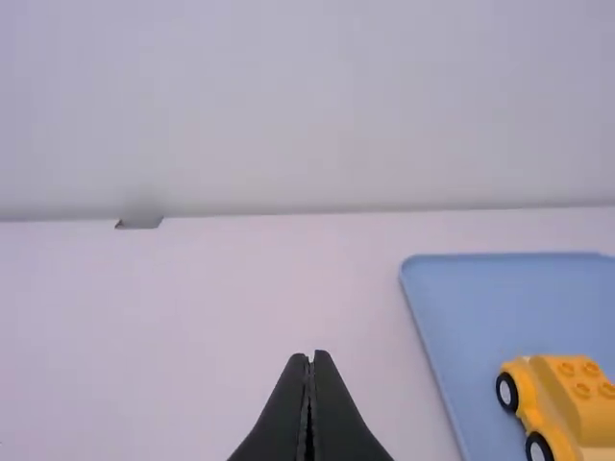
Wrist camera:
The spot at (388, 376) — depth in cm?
32.3
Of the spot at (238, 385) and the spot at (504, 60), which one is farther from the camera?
spot at (504, 60)
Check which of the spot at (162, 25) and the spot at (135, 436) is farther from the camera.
spot at (162, 25)
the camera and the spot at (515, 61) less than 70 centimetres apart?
Yes
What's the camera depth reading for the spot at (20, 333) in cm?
36.6
